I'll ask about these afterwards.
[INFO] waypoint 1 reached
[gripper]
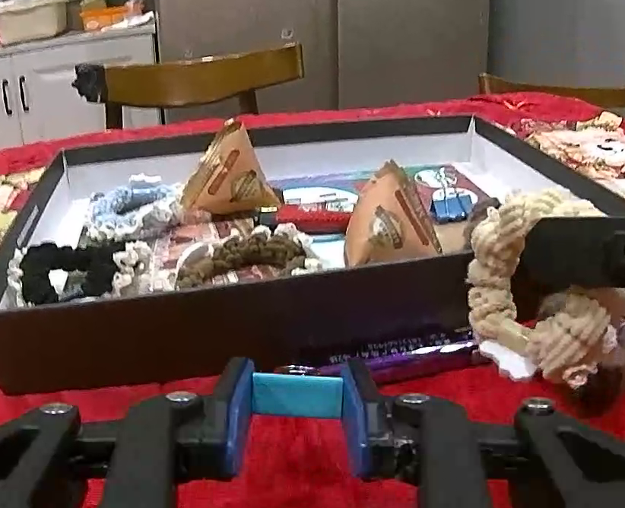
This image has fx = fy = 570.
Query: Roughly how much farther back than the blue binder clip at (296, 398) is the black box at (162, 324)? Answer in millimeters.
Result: Looks like 62 millimeters.
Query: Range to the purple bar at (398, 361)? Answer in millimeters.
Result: 216 millimeters from the camera.
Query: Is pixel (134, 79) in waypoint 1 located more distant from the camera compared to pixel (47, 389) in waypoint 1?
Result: yep
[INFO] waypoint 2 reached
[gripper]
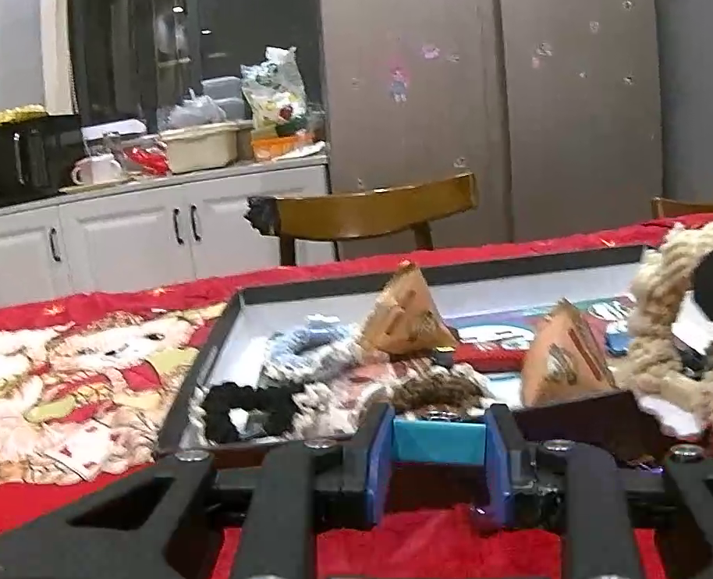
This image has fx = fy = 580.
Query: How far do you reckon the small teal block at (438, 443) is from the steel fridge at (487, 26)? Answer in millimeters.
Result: About 1403 millimeters.
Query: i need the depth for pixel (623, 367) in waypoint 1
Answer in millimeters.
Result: Approximately 184 millimeters.
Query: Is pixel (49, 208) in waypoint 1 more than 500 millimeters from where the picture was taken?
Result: nope
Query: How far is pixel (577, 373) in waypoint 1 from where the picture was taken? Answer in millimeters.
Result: I'd say 155 millimeters.
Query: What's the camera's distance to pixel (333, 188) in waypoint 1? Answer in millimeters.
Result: 379 millimeters, roughly.
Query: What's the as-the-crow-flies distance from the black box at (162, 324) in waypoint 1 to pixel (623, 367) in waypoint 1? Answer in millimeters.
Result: Roughly 172 millimeters in a straight line.
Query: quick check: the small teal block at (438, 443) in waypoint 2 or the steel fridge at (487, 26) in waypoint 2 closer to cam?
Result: The small teal block is nearer.
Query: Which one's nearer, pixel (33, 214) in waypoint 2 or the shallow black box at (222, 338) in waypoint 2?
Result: It looks like the shallow black box at (222, 338) in waypoint 2 is nearer.
